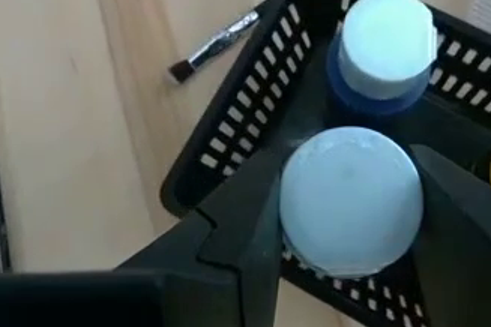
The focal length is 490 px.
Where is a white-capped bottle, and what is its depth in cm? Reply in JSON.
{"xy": [350, 200], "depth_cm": 9.0}
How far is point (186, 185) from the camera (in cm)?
17.8
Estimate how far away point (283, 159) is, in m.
0.098
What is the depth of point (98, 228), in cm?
22.2
